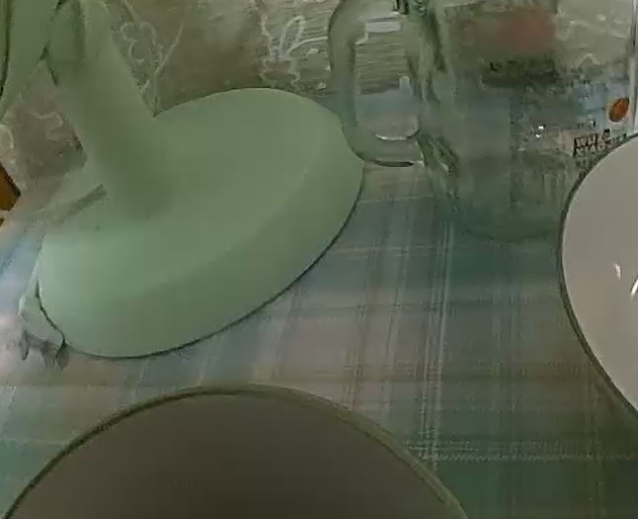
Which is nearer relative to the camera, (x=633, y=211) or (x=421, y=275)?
(x=633, y=211)

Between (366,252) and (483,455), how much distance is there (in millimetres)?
101

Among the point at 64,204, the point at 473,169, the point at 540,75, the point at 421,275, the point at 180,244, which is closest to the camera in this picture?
the point at 540,75

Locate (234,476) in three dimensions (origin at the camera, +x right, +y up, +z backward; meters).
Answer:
(-0.021, -0.049, -0.134)

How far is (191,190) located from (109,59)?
0.237ft

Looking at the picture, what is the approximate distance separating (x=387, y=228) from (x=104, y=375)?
0.432ft

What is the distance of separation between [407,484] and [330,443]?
0.020m

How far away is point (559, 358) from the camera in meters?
0.186

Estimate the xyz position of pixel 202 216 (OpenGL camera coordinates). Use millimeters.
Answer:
(-50, 20, -259)

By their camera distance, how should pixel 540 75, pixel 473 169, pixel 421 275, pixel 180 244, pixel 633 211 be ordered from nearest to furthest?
pixel 633 211, pixel 540 75, pixel 473 169, pixel 421 275, pixel 180 244

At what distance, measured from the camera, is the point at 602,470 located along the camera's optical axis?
0.155 m

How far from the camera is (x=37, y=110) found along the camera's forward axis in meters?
0.391

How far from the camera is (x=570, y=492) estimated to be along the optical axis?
154 millimetres

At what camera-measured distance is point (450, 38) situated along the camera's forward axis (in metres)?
0.177

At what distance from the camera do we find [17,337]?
27.7cm

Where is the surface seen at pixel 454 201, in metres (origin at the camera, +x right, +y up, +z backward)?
(0.050, 0.023, -0.226)

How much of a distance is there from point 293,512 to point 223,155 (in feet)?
0.627

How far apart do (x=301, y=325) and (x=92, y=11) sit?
0.147 meters

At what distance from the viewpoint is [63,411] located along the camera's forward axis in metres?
0.234

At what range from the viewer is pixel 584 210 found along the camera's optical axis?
0.453 feet

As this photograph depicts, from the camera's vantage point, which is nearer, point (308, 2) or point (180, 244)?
point (180, 244)

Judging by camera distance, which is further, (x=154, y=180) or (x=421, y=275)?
(x=154, y=180)

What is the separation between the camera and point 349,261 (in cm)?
24.3
